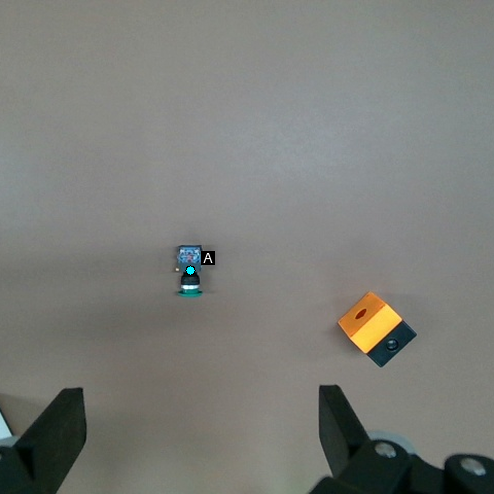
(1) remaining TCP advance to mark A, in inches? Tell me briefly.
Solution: Mark A: 17.3 in.
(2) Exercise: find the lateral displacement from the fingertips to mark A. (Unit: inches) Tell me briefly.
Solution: Roughly 1.7 in to the left.
